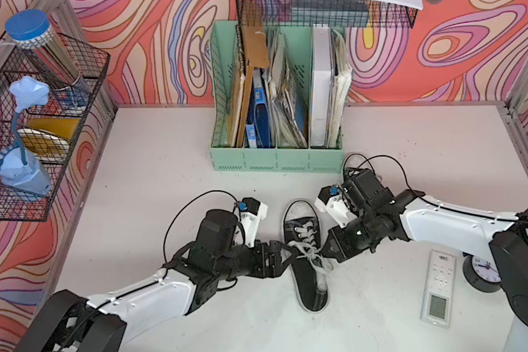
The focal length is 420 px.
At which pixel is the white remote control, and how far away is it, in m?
(437, 297), 0.858 m
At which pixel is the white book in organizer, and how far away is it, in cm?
(317, 138), 110.0 cm
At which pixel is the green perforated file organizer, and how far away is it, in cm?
(223, 157), 104.0 cm
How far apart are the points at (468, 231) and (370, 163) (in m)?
0.50
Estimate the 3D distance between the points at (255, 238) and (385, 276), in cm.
31.2
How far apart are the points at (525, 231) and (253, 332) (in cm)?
54.8
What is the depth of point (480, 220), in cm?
55.9
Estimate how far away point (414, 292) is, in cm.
88.8
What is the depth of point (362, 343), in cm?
82.6
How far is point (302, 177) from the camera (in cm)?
106.6
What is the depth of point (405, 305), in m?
0.87
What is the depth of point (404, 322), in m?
0.85
